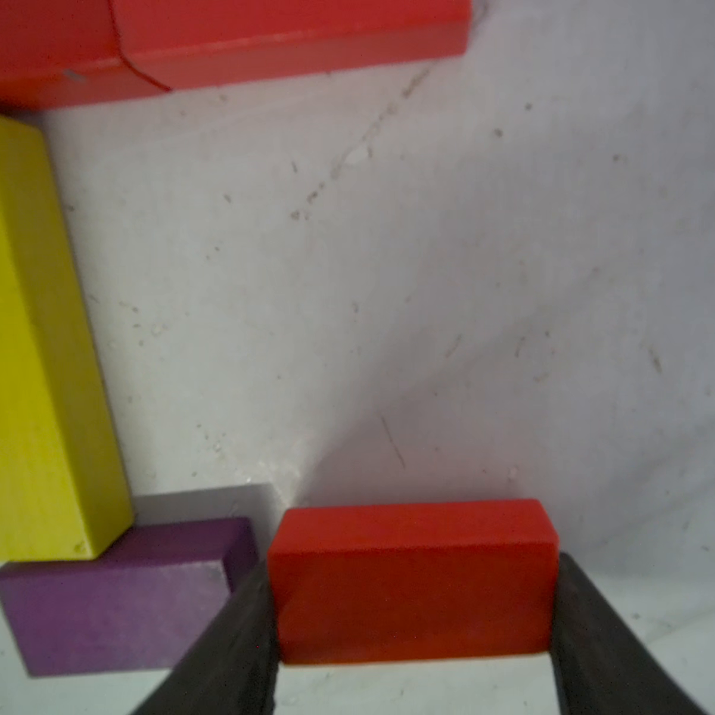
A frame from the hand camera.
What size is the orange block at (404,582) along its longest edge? 2.3 inches
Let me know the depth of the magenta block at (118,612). 3.8 inches
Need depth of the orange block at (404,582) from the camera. 3.3 inches
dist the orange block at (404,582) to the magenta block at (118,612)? 2.8 inches
